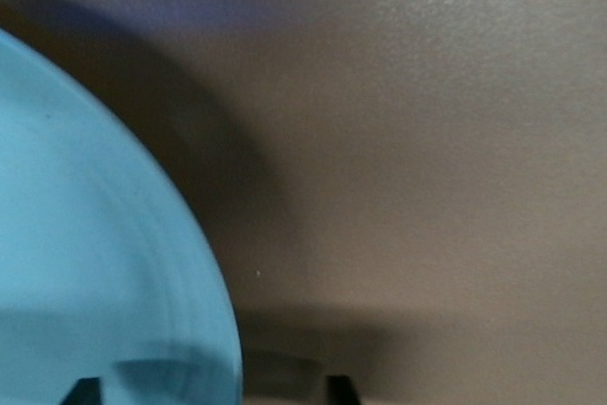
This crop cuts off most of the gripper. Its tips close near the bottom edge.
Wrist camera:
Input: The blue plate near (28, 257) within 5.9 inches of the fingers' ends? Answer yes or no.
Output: Yes.
